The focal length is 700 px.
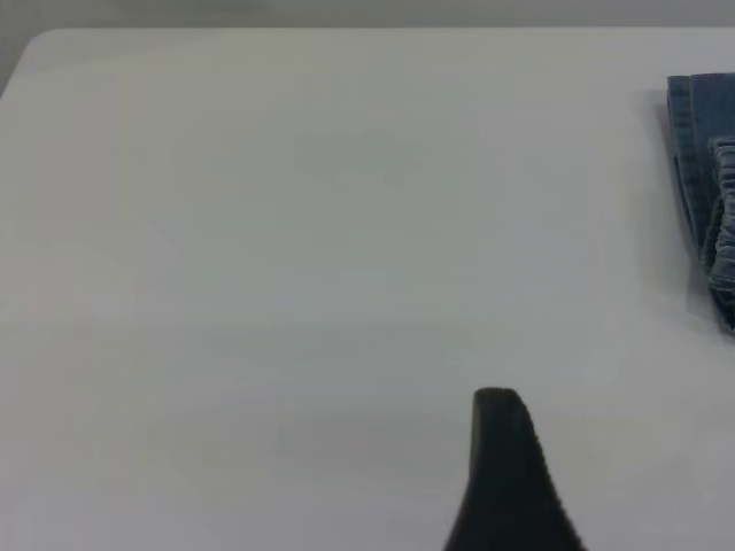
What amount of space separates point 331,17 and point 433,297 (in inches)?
14.75

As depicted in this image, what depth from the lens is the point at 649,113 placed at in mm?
635

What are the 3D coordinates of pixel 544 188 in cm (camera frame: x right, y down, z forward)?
(14.0, -7.8, 58.2)

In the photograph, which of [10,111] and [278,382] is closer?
[278,382]

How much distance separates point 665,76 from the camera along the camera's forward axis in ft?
2.185

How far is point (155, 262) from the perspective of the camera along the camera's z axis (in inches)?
21.17

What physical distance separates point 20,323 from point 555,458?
0.379 metres

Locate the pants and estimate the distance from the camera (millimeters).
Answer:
[708, 201], 543 millimeters

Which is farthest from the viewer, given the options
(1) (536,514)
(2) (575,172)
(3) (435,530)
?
(2) (575,172)

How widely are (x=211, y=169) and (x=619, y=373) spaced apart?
1.185 ft

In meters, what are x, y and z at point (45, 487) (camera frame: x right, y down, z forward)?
(-0.202, 0.125, 0.435)

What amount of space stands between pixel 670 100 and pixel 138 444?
514mm

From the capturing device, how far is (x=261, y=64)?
2.222 feet

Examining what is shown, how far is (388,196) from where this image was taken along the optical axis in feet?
1.894

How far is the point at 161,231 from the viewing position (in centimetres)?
55.6

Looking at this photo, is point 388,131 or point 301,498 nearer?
point 301,498

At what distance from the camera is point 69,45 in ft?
2.275

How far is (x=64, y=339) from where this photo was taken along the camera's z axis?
49.7cm
